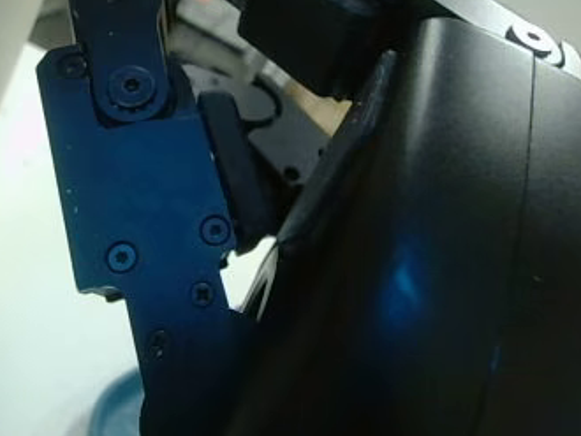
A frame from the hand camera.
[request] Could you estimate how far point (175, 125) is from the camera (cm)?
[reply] Point (175, 125) lies at roughly 8 centimetres from the camera.
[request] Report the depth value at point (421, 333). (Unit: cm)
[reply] Point (421, 333) sits 6 centimetres from the camera.
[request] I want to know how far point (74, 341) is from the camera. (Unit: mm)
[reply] Relative to the camera, point (74, 341) sits at a depth of 259 millimetres.
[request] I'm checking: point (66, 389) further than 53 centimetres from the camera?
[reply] No
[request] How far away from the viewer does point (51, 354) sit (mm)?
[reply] The distance from the camera to point (51, 354) is 246 millimetres.
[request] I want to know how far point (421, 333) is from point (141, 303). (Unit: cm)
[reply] The Euclidean distance from point (421, 333) to point (141, 303) measures 4 centimetres.
